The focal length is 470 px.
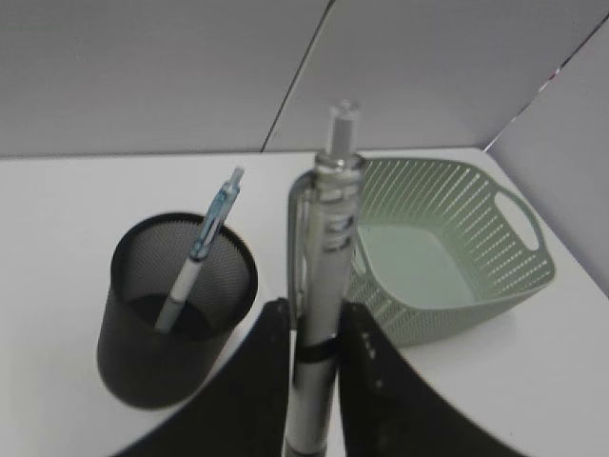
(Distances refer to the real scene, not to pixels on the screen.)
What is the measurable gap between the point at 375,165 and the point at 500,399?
0.236 metres

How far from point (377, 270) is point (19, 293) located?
0.958ft

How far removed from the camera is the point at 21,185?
1.179 feet

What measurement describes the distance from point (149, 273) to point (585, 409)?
41.9 cm

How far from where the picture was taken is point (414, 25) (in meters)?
0.463

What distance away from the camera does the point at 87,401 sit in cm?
29.0

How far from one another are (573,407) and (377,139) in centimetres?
35.7

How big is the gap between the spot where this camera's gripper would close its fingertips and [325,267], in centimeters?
2.7

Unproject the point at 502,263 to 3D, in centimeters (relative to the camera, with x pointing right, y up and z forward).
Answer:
(19.3, -5.2, 46.0)

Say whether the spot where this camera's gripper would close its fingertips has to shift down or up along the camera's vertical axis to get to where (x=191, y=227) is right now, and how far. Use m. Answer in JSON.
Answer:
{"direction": "up", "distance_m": 0.025}

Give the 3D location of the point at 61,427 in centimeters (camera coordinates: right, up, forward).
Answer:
(-14.3, -12.8, 27.7)

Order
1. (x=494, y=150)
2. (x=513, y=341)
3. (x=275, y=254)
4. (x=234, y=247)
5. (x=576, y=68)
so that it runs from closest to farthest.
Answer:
1. (x=234, y=247)
2. (x=275, y=254)
3. (x=513, y=341)
4. (x=576, y=68)
5. (x=494, y=150)

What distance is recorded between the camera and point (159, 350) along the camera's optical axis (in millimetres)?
259

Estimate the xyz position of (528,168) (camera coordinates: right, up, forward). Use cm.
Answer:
(31.2, 5.7, 65.7)

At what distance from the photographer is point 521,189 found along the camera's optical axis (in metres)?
0.666

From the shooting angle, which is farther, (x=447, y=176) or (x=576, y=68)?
(x=576, y=68)

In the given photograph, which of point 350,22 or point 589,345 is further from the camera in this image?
point 589,345

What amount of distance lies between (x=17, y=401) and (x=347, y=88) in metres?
0.398

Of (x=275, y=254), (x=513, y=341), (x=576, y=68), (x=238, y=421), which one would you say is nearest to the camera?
(x=238, y=421)

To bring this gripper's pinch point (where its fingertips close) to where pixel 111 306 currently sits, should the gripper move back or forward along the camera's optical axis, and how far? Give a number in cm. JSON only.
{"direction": "forward", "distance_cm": 14.8}

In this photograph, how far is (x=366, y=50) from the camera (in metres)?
0.469

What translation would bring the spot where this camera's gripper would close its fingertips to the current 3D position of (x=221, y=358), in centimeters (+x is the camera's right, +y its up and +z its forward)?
(-6.3, -7.1, 21.8)

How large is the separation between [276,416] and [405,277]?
1.276 feet

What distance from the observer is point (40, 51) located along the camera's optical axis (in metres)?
0.351

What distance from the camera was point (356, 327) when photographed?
10.1 cm

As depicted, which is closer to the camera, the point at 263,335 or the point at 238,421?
the point at 238,421

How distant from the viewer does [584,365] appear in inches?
18.91
